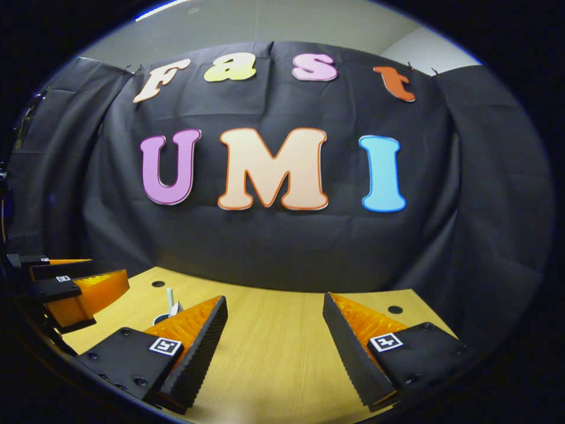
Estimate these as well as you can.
Q1. Give the 3D distance separating the spot at (298, 262) and the spot at (338, 89).
Options: 176.5 centimetres | 80.5 centimetres
A1. 80.5 centimetres

Q2. Give the 3D distance separating the spot at (189, 275) and the spot at (148, 223).
Options: 19.0 centimetres | 33.7 centimetres | 10.7 centimetres
A2. 33.7 centimetres

Q3. Give the 3D distance separating the spot at (234, 274) and the spot at (293, 308).
Options: 15.6 centimetres | 53.0 centimetres | 28.8 centimetres
A3. 28.8 centimetres

Q4. Compute the depth of the spot at (338, 89) in camera coordinates.
Options: 96.1 centimetres | 58.1 centimetres
A4. 58.1 centimetres

Q5. What's the z-distance of the spot at (179, 341) from the camera?
Options: 6.5 centimetres | 3.1 centimetres | 13.8 centimetres
A5. 6.5 centimetres

Q6. How far is the spot at (293, 308) from me, looking through this camera?
Options: 65.2 centimetres | 36.9 centimetres
A6. 65.2 centimetres

Q7. Distance of the spot at (298, 262) from the lens?
Options: 127.7 centimetres | 69.9 centimetres
A7. 69.9 centimetres

Q8. Does the spot at (234, 274) lie beyond 130 centimetres of the camera?
Options: No | Yes
A8. No

